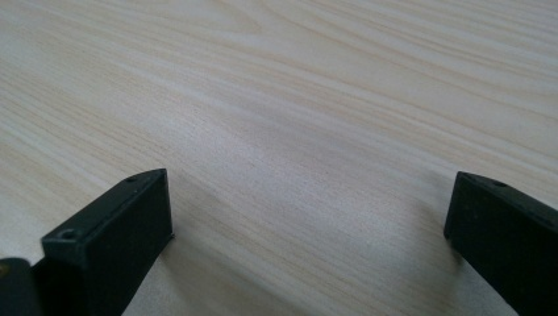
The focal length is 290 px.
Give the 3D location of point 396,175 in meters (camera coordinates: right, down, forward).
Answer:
(0.056, 0.009, 0.136)

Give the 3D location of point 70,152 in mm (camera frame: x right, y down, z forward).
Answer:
(-109, -3, 148)

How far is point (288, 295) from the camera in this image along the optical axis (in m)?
0.12

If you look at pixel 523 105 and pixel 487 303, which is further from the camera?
pixel 523 105

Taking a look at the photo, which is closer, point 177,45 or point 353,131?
point 353,131

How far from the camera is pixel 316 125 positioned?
14.9cm

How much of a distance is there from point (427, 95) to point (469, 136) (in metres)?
0.03

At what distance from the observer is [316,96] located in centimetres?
15.6

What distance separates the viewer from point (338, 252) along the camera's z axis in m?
0.12

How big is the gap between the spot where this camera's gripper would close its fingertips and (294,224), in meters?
0.03

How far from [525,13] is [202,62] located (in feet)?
0.66

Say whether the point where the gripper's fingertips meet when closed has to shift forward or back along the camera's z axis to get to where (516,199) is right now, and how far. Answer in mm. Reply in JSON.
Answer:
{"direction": "back", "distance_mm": 39}

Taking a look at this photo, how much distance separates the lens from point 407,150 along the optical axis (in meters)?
0.14

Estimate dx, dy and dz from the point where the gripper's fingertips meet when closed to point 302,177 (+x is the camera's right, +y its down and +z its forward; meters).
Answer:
(0.002, 0.003, 0.025)

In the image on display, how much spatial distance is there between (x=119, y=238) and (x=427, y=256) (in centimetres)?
11.7

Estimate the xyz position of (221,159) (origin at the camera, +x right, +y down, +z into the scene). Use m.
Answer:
(-0.028, 0.001, 0.143)

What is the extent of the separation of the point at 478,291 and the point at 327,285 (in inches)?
2.39

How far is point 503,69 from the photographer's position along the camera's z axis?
0.16 m

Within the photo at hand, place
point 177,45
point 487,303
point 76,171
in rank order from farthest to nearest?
point 177,45, point 76,171, point 487,303

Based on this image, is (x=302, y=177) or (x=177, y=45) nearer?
(x=302, y=177)

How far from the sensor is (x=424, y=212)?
0.421ft

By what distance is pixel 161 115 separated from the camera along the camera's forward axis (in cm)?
15.5

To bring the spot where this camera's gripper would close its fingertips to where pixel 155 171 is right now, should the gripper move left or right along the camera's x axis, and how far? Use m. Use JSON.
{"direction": "left", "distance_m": 0.047}

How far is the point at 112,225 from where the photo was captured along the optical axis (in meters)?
0.07

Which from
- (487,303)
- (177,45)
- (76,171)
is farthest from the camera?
(177,45)

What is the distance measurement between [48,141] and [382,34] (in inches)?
7.84
